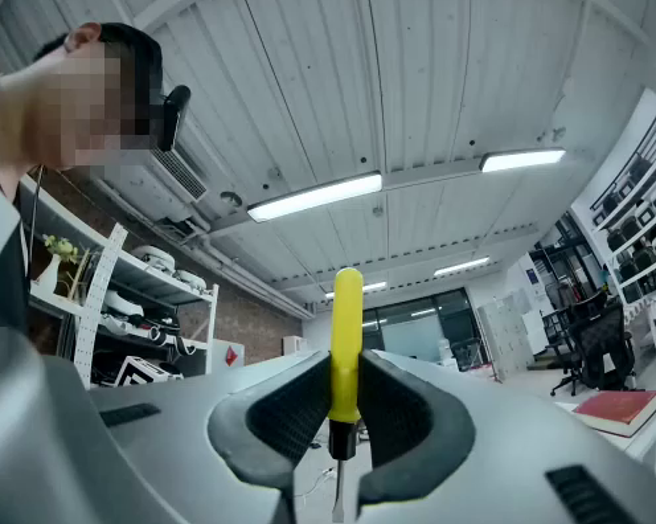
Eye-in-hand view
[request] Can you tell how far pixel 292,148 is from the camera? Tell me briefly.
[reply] Looks like 1.69 m.
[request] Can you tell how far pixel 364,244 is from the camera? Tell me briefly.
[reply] Looks like 3.19 m.
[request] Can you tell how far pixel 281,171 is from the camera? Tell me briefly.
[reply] Looks like 1.89 m.
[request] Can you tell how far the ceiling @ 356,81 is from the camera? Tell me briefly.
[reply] Looks like 1.18 m.
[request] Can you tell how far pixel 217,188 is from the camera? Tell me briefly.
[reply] Looks like 1.98 m.
